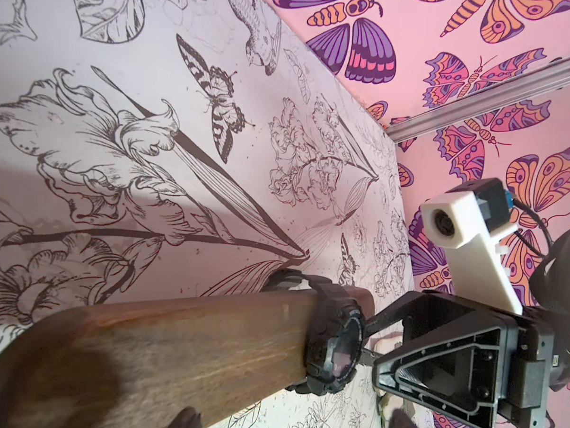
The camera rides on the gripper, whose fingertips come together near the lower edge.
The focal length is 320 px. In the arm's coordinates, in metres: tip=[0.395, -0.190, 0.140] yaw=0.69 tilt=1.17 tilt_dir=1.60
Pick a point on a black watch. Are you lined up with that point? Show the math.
Black watch: pixel (334, 341)
Where the gripper would land if it went straight down: (194, 415)
Gap right in the picture ~ 0.080 m
Gap up in the picture ~ 0.028 m
Picture right, in the arm's axes = (cos(yaw), sin(yaw)) = (cos(0.69), sin(0.69)) = (0.771, 0.637)
Picture up, in the arm's axes = (-sin(yaw), cos(yaw)) = (-0.637, 0.771)
Move = gap right * picture right + gap up * picture up = 0.080 * (0.771, 0.637) + 0.028 * (-0.637, 0.771) = (0.044, 0.073) m
Goal = tip + move = (0.395, -0.190) + (0.044, 0.073) = (0.439, -0.117) m
Length of the move = sqrt(0.044**2 + 0.073**2) = 0.085 m
Lined up (within 0.02 m)? 0.085 >= 0.02, so no
